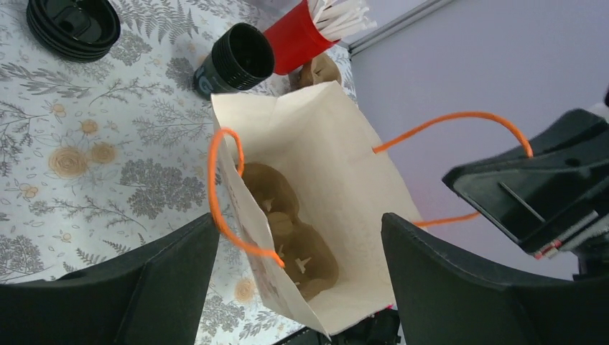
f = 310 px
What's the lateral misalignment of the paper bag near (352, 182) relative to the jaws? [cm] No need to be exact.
5 right
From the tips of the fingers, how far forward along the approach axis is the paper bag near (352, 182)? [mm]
101
